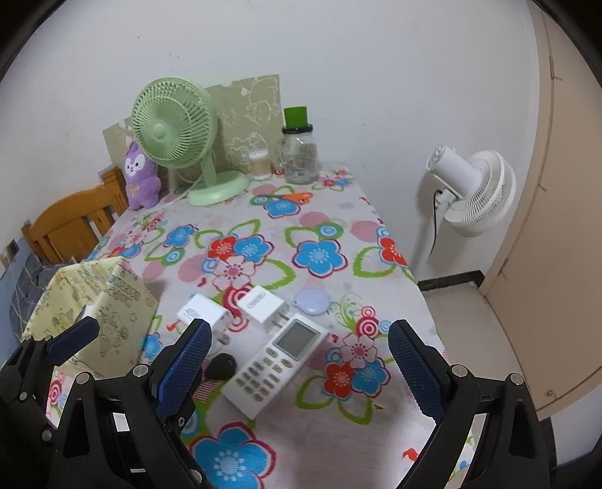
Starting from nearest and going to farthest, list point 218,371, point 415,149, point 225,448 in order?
point 225,448 < point 218,371 < point 415,149

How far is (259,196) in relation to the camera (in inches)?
20.11

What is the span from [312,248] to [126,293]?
274 millimetres

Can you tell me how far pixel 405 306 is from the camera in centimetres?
26.1

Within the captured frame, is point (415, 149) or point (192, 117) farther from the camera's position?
point (415, 149)

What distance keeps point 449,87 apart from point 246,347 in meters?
0.853

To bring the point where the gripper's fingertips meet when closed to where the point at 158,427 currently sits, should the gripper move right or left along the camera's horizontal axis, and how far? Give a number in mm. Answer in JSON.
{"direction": "left", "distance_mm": 41}

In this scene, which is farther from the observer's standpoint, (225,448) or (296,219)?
(296,219)

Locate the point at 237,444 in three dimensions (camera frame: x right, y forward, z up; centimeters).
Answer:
(-5.8, 16.1, -17.6)

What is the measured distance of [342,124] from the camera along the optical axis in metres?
0.570

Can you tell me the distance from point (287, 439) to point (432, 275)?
44.62 inches

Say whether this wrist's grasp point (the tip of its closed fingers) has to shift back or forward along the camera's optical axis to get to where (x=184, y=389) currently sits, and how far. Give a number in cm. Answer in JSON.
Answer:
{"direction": "back", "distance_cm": 5.1}

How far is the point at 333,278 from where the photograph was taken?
1.016 ft

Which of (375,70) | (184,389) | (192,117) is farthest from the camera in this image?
(375,70)

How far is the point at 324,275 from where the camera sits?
0.314 meters

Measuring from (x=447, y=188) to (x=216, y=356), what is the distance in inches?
26.80

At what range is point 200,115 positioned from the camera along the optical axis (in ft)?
1.145

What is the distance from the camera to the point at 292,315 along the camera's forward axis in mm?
271

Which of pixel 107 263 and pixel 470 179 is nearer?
pixel 107 263

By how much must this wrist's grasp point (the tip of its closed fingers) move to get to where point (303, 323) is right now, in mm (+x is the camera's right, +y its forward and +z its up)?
(3, 112, -33)

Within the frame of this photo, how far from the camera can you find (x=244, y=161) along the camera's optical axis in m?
0.627

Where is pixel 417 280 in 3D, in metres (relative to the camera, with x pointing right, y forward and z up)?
(0.580, 1.034, -0.110)

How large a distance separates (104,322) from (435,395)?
0.932 feet

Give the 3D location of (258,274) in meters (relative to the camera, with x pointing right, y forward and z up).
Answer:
(-0.058, 0.327, -0.024)

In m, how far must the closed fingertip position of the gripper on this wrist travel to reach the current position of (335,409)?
0.125

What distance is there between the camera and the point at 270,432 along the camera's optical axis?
170 mm

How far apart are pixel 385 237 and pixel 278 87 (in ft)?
1.575
